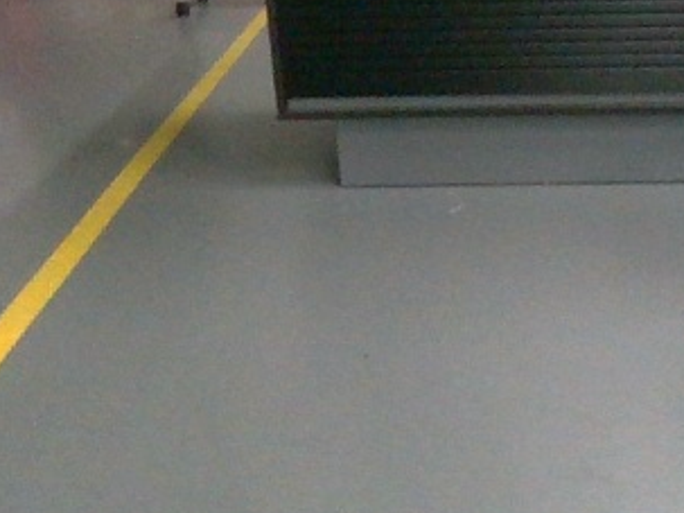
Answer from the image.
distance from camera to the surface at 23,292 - 148.8 centimeters.
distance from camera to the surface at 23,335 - 136.1 centimeters.
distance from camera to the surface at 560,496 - 96.1 centimeters.
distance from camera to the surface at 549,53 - 156.5 centimeters.
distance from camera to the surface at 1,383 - 125.2 centimeters.
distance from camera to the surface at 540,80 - 158.5 centimeters.
